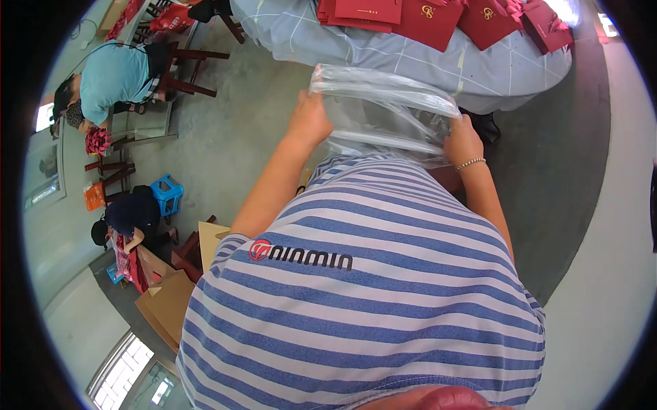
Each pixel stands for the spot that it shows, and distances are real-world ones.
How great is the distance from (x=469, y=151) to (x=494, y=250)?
8.56 inches

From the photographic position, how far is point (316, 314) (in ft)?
0.386

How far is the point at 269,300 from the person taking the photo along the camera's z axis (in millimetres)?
119

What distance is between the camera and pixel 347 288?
0.134 metres

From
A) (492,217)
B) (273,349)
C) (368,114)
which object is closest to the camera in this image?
(273,349)

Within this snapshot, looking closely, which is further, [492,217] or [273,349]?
[492,217]

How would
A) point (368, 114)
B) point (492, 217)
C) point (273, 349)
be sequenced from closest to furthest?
point (273, 349) → point (492, 217) → point (368, 114)

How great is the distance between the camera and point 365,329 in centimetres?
11.5

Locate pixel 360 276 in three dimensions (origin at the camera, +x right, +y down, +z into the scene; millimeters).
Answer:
(9, 48, 139)

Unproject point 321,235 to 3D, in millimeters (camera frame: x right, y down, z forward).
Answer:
(-19, 22, 158)

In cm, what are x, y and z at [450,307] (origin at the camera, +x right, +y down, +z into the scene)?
(7.4, 7.2, 12.3)

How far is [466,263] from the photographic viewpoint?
157mm

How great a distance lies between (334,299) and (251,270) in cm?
6.2

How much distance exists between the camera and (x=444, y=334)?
0.349 feet

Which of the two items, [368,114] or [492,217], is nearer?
[492,217]

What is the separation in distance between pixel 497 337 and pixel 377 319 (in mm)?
104

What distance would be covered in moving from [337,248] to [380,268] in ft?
0.113

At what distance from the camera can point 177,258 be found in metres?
1.036

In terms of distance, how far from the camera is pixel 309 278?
129 millimetres

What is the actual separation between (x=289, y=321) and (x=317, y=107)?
0.331 m

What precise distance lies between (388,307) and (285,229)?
95 mm

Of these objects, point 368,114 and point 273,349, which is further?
point 368,114

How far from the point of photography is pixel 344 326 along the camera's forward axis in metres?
0.115
